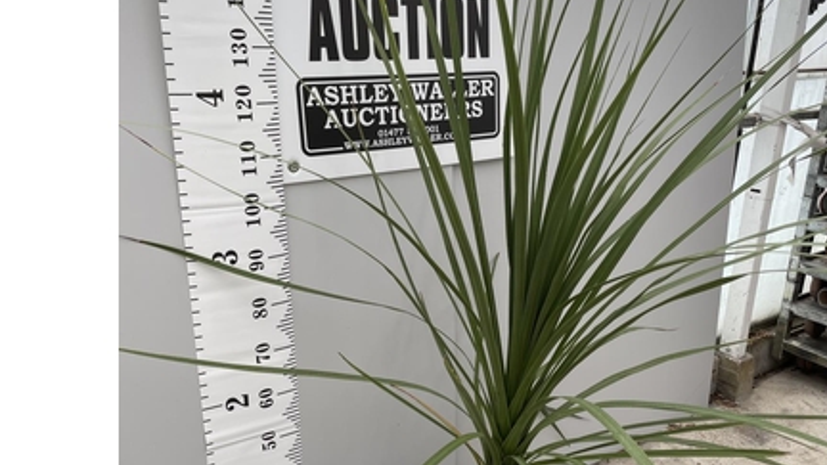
Prompt: Quick one: depth of the black rectangular logo plaque? Roughly is fine.
Response: Around 6ft.

